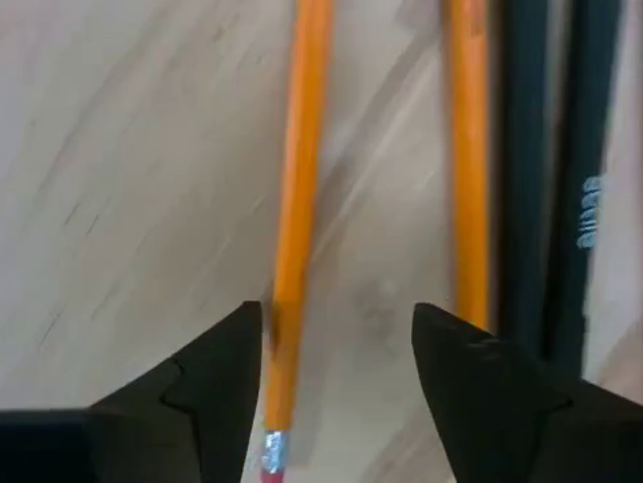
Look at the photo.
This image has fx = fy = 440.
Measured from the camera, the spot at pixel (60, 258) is 4.0 in away.
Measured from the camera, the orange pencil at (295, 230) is 4.1 in away.
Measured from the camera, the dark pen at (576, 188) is 4.3 in away.
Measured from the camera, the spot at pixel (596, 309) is 5.1 in away.
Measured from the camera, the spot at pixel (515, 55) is 4.0 in away.
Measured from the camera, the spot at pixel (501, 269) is 4.6 in away.
